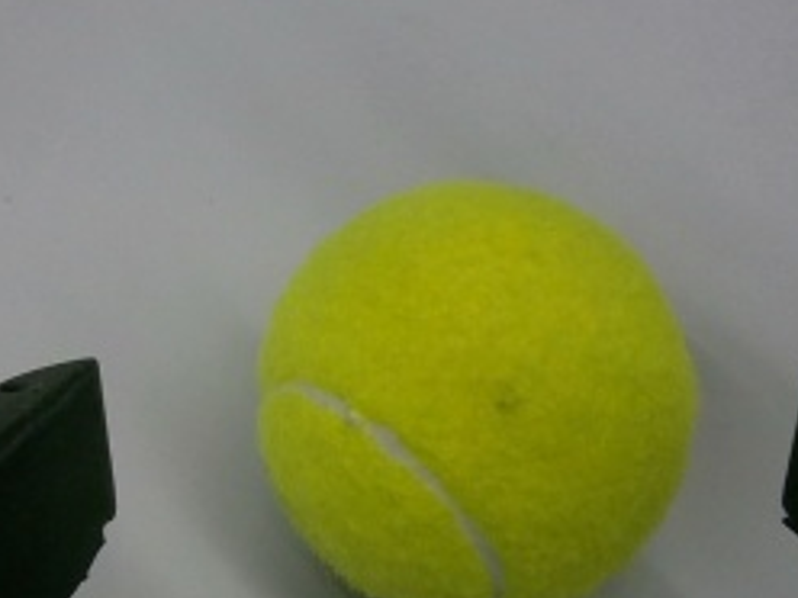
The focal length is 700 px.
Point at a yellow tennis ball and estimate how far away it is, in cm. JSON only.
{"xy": [474, 400], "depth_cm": 8.1}
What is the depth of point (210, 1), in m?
0.180
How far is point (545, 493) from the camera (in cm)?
8.2
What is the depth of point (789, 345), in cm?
15.1
